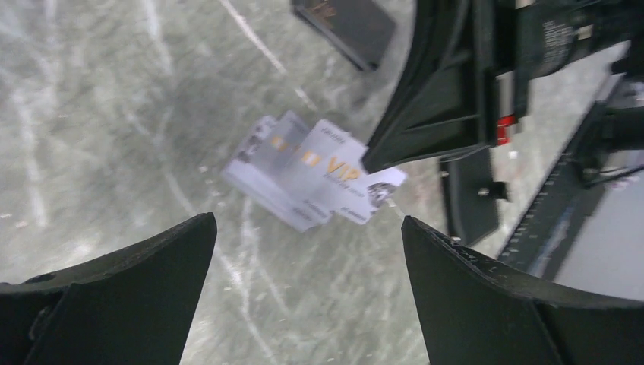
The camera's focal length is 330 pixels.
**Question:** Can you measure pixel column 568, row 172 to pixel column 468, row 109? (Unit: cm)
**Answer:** 36.5 centimetres

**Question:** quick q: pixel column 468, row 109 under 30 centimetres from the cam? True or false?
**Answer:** True

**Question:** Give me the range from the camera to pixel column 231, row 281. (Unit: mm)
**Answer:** 259 millimetres

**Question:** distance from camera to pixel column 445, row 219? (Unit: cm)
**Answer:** 36.1 centimetres

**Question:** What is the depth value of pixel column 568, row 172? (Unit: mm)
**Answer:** 464 millimetres

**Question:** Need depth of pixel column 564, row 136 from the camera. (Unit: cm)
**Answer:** 46.1 centimetres

